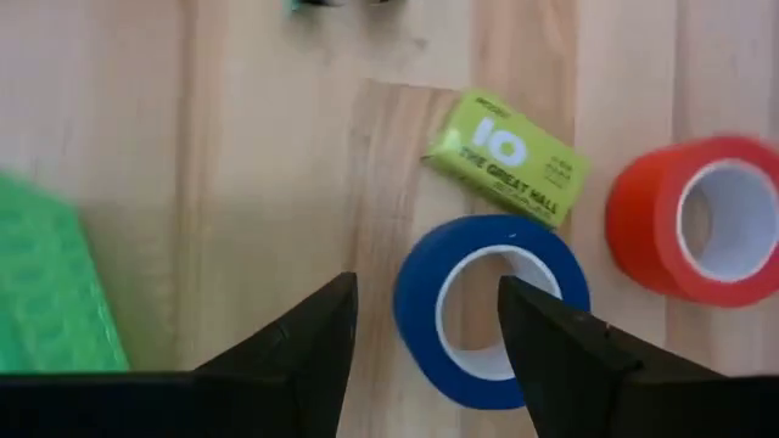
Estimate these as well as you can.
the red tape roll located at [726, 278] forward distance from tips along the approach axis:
1 in
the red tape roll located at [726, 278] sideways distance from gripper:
4 in to the right
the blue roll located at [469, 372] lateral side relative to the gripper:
right
